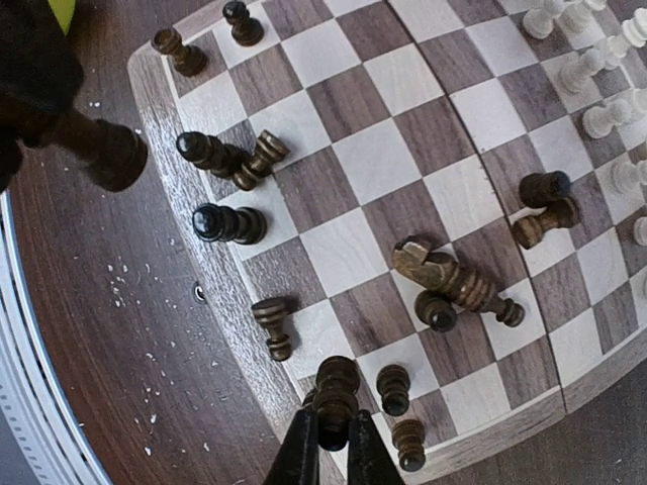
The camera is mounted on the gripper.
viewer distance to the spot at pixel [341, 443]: 86 mm
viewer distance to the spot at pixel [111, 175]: 73 mm
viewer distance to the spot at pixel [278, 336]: 145 mm
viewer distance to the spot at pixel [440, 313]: 119 mm
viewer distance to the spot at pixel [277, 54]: 151 mm
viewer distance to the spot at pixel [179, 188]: 158 mm
